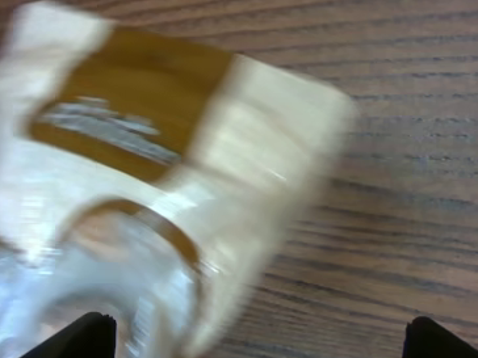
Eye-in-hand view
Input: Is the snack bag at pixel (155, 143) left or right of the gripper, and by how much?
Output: 4 cm left, roughly.
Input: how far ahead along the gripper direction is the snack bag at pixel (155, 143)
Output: 10 cm from the fingertips.
